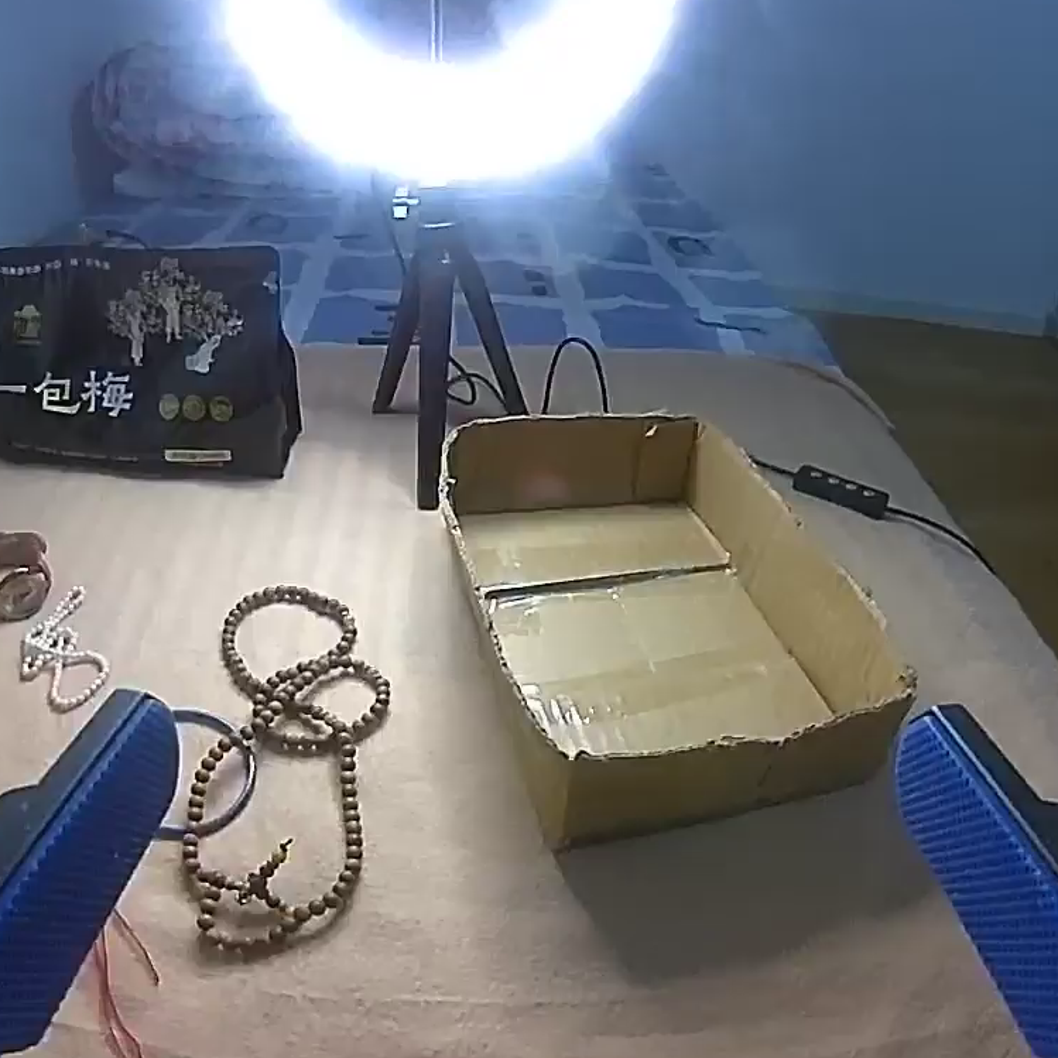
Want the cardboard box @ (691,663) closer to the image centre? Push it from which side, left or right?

Right

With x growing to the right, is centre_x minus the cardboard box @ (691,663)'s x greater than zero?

No

